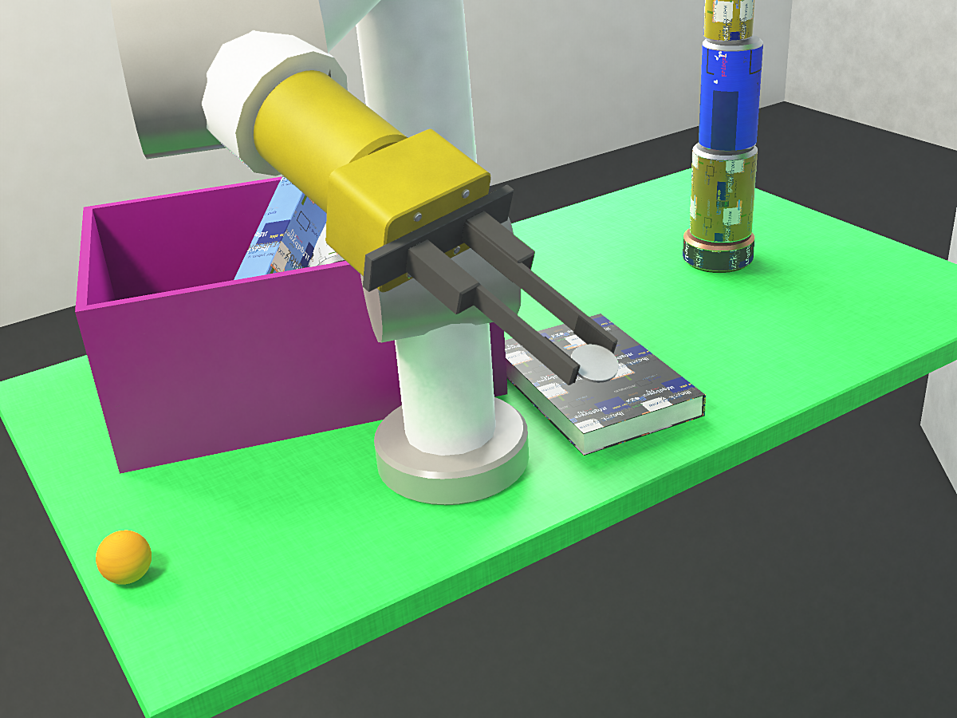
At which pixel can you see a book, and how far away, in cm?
(611, 404), 102.5 cm

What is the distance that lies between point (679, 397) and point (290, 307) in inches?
14.59

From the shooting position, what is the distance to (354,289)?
1.00 meters

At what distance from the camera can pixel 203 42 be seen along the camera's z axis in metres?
0.61

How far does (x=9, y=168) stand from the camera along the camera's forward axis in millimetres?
3088

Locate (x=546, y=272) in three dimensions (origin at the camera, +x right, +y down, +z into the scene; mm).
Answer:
(84, -106, 1340)

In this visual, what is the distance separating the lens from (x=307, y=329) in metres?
1.00

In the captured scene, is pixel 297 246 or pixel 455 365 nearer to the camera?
pixel 455 365

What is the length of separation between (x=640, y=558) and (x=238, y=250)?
1242mm

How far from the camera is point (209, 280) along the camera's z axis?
1.22 meters

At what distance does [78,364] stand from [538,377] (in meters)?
0.52

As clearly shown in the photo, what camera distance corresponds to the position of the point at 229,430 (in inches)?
40.50

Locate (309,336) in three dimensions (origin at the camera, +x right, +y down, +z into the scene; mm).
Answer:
(-156, -21, 1006)

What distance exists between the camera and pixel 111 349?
958 mm

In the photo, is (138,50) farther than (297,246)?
No

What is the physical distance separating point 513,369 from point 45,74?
2.44 m

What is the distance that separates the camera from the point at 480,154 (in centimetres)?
394.0

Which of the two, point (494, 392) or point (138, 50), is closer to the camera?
point (138, 50)
